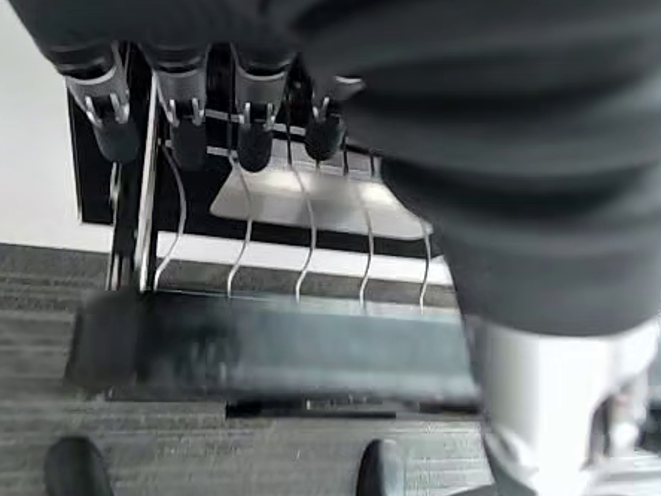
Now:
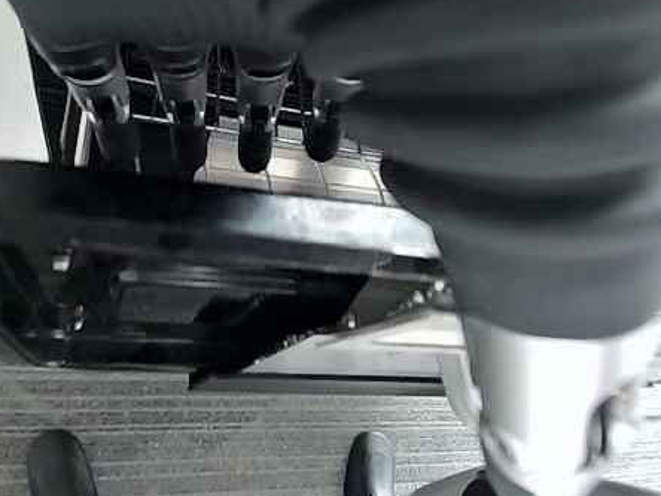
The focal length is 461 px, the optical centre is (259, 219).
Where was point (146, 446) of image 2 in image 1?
[162, 452]
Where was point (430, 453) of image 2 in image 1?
[441, 460]
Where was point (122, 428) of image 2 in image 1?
[138, 433]
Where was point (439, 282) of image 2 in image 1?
hidden
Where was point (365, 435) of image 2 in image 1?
[377, 443]
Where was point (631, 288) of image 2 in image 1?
on the gripper
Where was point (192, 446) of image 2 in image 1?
[207, 452]
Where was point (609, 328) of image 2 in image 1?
on the gripper
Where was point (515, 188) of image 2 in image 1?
on the gripper
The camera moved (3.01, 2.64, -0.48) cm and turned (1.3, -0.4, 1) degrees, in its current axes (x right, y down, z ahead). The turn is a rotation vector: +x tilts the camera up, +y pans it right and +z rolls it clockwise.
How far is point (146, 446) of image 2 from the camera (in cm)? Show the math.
In image 1: (162, 452)
Lens distortion: small
With the camera's turn undone = (162, 452) rotated by (-1.3, 0.4, -1) degrees = (168, 467)
Shift in x = 168 - 146 = 22 px
Pixels from centre = 168 - 259 = -91 px
Depth = (focal length * move right - pixels from centre * move ahead) / shift = (461 * 3.01 - (-91) * (-0.48)) / 22 = (1387.61 - 43.68) / 22 = 1343.93 / 22 = 61.1 cm
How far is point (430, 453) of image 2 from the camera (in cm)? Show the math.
In image 1: (441, 460)
Lens distortion: small
With the camera's turn undone = (441, 460) rotated by (-1.3, 0.4, -1) degrees = (451, 471)
Shift in x = 451 - 430 = 21 px
Pixels from centre = 451 - 259 = 192 px
Depth = (focal length * move right - pixels from centre * move ahead) / shift = (461 * 3.01 - 192 * (-0.48)) / 21 = (1387.61 - (-92.16)) / 21 = 1479.77 / 21 = 70.5 cm
